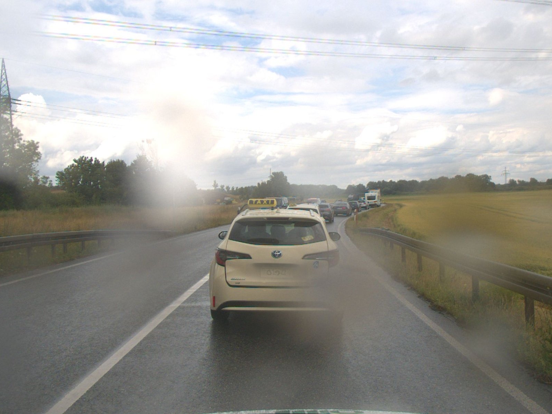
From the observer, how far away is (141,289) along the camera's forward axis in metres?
10.2

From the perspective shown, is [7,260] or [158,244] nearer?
[7,260]

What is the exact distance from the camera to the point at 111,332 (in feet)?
22.3

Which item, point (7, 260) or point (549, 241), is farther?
point (549, 241)

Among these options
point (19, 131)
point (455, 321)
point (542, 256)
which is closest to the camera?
point (455, 321)

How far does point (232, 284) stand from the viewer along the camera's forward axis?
6.41 metres

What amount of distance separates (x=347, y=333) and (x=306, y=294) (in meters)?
0.71

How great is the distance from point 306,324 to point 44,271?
827 cm

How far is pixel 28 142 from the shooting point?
3063 inches

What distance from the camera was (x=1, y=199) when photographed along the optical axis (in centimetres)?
7325

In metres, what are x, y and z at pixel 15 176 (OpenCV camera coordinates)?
(-33.73, -3.79, 72.90)

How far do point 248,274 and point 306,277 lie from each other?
0.67 m

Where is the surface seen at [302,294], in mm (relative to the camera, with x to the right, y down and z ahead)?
(305, 951, 6322)

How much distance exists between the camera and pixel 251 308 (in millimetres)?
6614

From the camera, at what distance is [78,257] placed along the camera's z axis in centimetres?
1574

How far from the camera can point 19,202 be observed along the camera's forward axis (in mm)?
75096

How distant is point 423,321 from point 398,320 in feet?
1.06

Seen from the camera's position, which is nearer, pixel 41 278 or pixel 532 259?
pixel 41 278

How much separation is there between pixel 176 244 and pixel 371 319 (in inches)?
562

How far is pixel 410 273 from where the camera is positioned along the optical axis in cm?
1151

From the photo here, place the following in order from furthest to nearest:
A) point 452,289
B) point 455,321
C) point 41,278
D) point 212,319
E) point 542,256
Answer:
point 542,256 → point 41,278 → point 452,289 → point 455,321 → point 212,319

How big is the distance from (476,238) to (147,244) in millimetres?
19461

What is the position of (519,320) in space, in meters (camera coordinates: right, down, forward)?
(3.04, 1.35, 6.87)
